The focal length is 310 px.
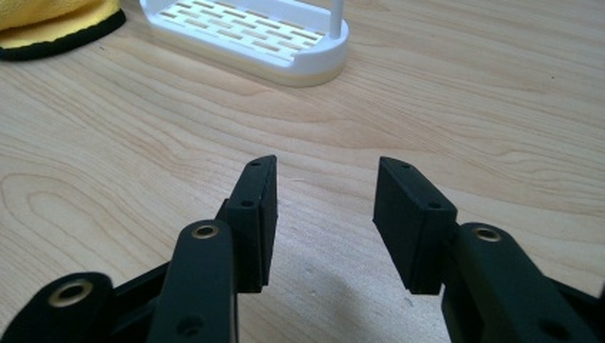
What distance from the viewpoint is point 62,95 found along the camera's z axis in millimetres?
200

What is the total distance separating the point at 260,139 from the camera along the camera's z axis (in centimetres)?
17.8

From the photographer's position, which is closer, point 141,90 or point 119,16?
point 141,90

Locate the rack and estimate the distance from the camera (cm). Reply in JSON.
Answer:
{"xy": [250, 33], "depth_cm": 22.7}

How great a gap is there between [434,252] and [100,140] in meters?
0.18

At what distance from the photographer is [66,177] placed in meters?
0.16

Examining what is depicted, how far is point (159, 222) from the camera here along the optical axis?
14.4 centimetres

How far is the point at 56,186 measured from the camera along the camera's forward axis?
15.6 cm

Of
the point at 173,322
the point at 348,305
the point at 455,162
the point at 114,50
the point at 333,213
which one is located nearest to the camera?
the point at 173,322

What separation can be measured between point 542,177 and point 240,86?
18.5 centimetres

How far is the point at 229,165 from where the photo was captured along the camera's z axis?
0.545ft

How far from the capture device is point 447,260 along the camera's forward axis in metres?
0.07

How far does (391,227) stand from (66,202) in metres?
0.15

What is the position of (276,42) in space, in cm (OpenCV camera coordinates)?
(-1.8, -9.2, 22.1)

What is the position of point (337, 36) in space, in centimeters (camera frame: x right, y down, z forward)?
(2.3, -8.6, 19.8)

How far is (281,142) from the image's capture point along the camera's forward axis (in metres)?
0.18

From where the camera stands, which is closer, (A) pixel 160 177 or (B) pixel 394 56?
(A) pixel 160 177

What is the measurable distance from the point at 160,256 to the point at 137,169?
2.14 inches
